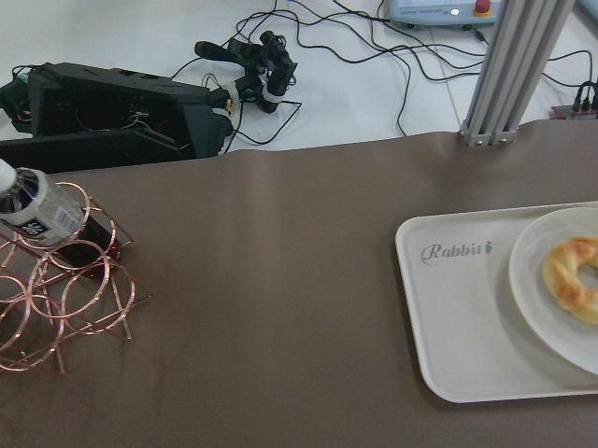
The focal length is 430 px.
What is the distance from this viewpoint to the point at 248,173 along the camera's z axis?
625 millimetres

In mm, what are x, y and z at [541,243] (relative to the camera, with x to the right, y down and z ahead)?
(288, 20, 516)

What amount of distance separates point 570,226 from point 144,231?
543mm

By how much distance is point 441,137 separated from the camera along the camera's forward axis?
62.0cm

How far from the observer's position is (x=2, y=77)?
963 millimetres

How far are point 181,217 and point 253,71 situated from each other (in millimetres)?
343

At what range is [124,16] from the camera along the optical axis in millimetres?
1023

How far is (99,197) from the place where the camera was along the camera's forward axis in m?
0.636

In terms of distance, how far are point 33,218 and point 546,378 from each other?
21.97 inches

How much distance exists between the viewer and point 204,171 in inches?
25.07

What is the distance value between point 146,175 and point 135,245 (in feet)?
0.376

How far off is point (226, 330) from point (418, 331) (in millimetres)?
223

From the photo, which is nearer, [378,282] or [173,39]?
[378,282]

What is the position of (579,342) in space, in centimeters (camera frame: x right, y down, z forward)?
(30.2, 12.5, 46.6)

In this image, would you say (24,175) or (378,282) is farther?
(378,282)

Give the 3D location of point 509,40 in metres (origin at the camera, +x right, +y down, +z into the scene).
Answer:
(0.219, -0.194, 0.452)

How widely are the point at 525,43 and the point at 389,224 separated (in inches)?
9.87

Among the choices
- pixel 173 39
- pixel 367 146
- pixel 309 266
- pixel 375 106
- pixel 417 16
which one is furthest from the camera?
pixel 173 39

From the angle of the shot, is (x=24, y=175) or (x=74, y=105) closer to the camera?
(x=24, y=175)

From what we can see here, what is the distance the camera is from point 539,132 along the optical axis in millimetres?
607

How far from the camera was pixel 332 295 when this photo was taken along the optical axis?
1.728ft

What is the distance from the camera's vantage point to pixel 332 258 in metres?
0.551

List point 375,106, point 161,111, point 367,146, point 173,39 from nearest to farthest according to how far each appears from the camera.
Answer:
point 367,146
point 161,111
point 375,106
point 173,39
